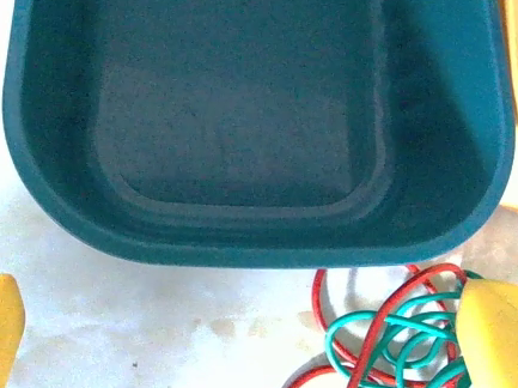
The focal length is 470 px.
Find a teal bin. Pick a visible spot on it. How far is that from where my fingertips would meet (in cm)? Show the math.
Where the fingertips would meet: at (240, 301), depth: about 9.4 cm
Teal bin: at (256, 77), depth: about 21.6 cm
Forward = object depth - fingertip depth = 21.6 - 9.4 = 12.2 cm
Right of the fingertips: about 0.9 cm
Down from the fingertips: about -5.8 cm
Distance = sqrt(forward^2 + right^2 + down^2) = sqrt(12.2^2 + 0.9^2 + (-5.8)^2) = 13.5 cm
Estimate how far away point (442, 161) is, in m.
0.18
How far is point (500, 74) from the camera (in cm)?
16.2
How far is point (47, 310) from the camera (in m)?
0.18
